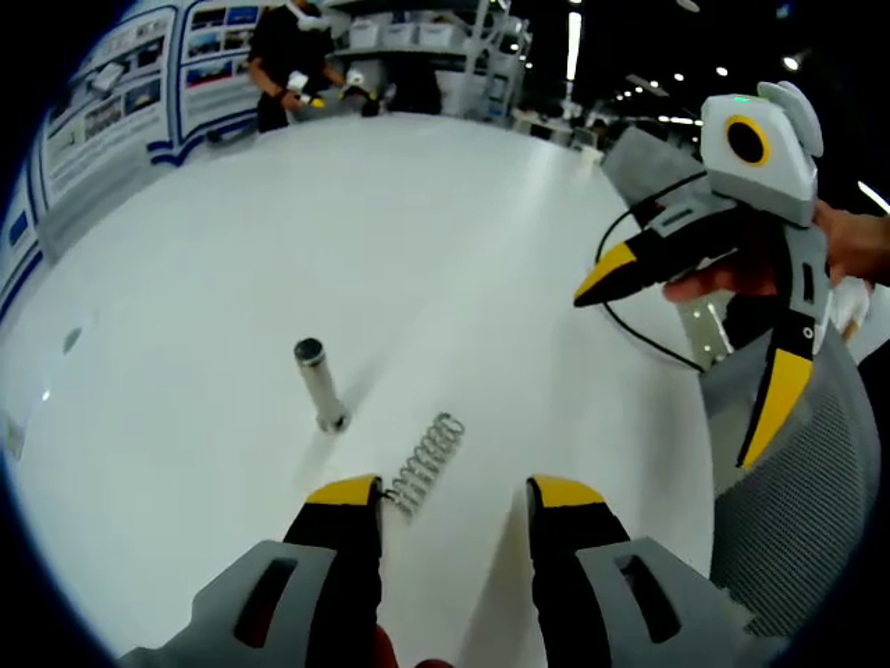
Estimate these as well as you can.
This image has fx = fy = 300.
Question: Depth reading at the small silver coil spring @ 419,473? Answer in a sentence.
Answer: The depth of the small silver coil spring @ 419,473 is 130mm.

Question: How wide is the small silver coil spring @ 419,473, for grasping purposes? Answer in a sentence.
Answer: In reality, the small silver coil spring @ 419,473 is 16mm wide.

